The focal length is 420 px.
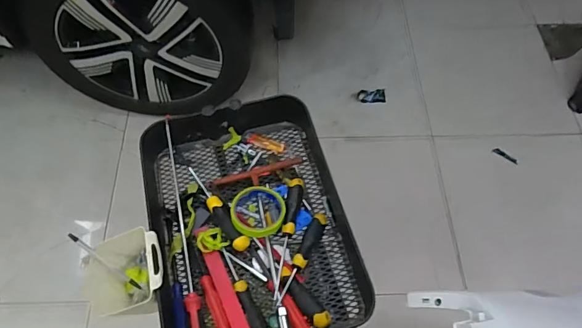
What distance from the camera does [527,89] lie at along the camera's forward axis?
6.582ft

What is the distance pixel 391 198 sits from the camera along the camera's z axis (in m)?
1.390

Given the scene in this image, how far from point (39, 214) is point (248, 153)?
3.706 feet

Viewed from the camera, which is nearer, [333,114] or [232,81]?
[232,81]

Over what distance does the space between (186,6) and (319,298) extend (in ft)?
3.099

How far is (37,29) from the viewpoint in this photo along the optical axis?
131.4 cm

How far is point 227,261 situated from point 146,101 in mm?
1077

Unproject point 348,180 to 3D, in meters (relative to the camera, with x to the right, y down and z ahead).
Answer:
(0.191, 0.056, 1.405)

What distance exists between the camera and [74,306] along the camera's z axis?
4.373ft

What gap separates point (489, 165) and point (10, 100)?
1920 mm

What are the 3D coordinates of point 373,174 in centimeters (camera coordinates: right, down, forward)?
(27.2, 3.6, 140.4)

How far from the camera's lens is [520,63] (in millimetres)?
2039

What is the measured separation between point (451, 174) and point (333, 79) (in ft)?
1.984

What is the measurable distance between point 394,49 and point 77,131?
137.0cm

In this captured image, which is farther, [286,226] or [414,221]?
[414,221]

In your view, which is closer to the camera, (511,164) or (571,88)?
(511,164)

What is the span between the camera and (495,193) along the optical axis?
65.11 inches

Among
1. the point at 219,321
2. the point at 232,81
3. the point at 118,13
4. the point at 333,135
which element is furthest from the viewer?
the point at 333,135

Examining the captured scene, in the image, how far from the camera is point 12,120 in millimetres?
1677

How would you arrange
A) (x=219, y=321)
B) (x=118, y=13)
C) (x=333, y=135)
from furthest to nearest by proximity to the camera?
(x=333, y=135), (x=118, y=13), (x=219, y=321)

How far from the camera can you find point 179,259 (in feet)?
2.310

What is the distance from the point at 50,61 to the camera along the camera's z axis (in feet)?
4.753

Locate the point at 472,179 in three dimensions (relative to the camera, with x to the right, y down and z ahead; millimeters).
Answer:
(717, 60, 1676)
